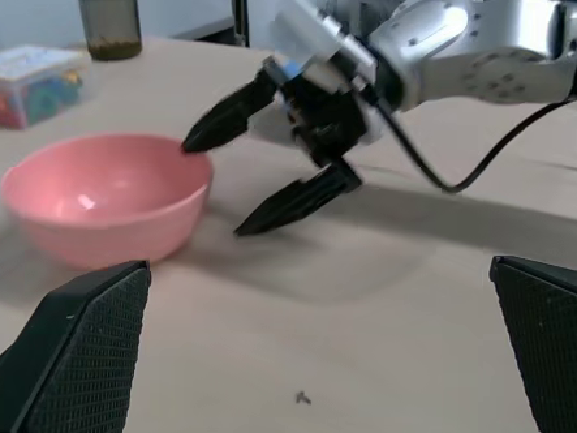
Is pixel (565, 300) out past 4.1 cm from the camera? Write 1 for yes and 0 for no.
1
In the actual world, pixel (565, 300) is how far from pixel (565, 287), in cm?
0.2 cm
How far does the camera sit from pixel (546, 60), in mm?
306 mm
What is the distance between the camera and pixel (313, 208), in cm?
33.7 cm
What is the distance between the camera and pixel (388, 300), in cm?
31.5 cm
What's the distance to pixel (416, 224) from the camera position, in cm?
38.4 cm
